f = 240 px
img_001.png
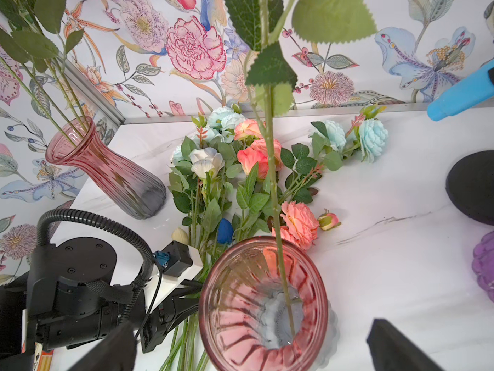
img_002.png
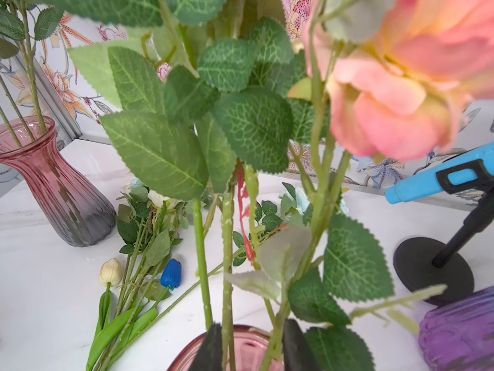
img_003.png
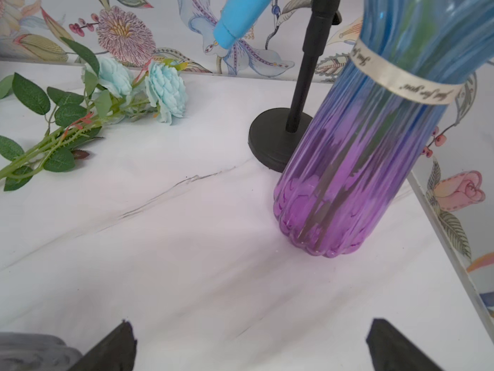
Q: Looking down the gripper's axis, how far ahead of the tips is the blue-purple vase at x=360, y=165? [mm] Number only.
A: 105
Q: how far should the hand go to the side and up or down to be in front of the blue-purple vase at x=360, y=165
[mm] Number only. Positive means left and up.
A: (-79, 34)
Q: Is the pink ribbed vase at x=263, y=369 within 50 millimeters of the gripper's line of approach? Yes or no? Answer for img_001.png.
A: No
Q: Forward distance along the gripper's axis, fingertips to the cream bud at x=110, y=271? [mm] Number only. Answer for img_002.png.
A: 254
